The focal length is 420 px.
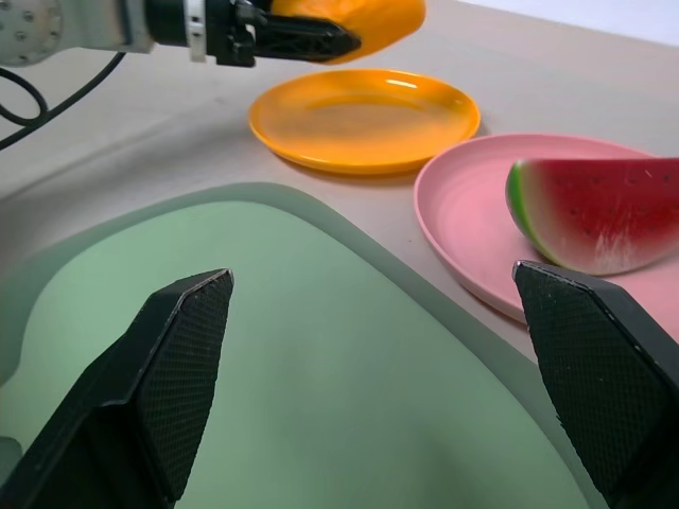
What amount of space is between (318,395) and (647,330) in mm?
139

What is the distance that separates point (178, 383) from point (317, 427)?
0.115m

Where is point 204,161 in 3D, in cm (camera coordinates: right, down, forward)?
(-10.7, -7.6, 34.4)

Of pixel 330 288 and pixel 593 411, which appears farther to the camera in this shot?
pixel 330 288

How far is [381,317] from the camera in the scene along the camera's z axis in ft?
0.706

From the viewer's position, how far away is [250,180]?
31.9cm

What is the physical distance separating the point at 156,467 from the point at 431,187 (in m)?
0.248

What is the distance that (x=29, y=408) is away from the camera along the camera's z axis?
0.184m

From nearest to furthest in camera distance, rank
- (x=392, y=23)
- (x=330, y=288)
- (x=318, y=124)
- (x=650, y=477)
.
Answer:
(x=650, y=477) → (x=330, y=288) → (x=392, y=23) → (x=318, y=124)

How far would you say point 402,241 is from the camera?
262 mm

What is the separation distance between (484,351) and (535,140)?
187 mm

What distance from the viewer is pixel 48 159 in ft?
1.168

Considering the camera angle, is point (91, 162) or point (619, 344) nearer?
point (619, 344)

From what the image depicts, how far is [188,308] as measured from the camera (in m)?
0.075

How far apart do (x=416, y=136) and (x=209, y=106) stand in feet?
0.704

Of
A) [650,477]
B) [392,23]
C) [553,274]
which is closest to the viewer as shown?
[650,477]

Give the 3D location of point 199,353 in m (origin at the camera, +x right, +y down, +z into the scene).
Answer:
(-0.026, 0.019, 0.080)

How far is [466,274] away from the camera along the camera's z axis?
0.215 metres

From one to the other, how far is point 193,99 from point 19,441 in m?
0.361

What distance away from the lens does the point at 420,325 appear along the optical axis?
0.211 meters

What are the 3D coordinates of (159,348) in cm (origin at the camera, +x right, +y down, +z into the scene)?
(-2.7, 1.5, 6.4)

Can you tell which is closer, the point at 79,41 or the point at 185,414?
the point at 185,414

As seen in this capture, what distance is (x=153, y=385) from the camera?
0.202ft
